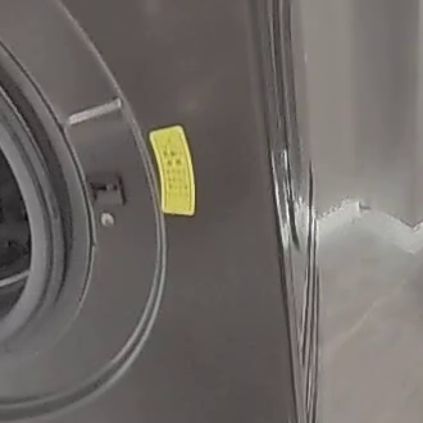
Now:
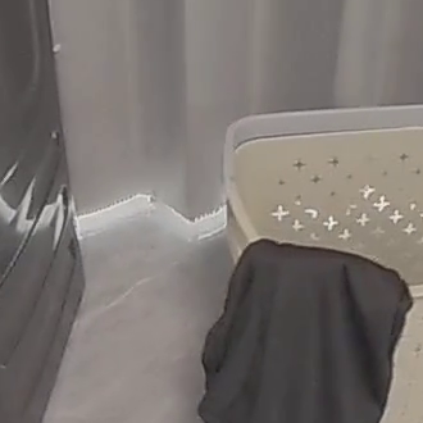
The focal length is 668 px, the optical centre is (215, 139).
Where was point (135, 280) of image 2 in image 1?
[370, 301]
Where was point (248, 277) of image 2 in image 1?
out of view
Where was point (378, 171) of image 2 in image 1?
out of view
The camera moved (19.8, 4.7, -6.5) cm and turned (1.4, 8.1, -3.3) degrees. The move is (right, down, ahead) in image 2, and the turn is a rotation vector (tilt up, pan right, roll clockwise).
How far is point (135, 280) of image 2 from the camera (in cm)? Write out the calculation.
Same point in image 1: (370, 301)
Lens distortion: too large to triangulate
Depth ≈ 101.1 cm
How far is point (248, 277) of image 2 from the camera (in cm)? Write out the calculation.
Same point in image 1: out of view, so can't triangulate
Depth ≈ 49.3 cm
